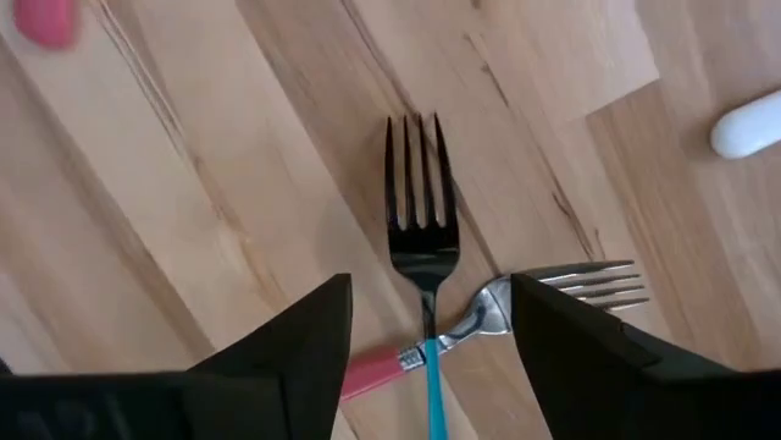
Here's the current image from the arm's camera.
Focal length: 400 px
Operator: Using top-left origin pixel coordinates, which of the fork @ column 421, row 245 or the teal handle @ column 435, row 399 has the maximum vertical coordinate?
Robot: the teal handle
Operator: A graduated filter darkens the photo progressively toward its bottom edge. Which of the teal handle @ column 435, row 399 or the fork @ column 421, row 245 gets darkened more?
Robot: the teal handle
